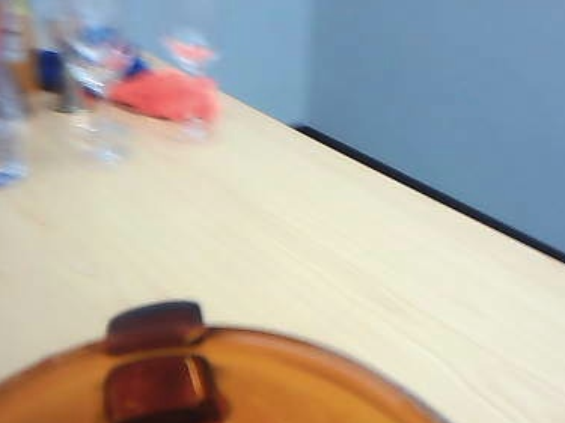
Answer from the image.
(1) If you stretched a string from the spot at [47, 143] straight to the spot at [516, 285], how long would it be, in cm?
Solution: Looks like 60.7 cm.
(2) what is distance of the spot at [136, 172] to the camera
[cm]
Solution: Roughly 83.8 cm from the viewpoint.
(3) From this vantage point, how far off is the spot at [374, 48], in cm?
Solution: It's 242.0 cm away.
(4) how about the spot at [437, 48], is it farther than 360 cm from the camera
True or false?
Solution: False.
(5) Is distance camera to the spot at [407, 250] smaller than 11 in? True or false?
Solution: False.
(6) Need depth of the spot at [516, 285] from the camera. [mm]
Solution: Somewhere near 645 mm.
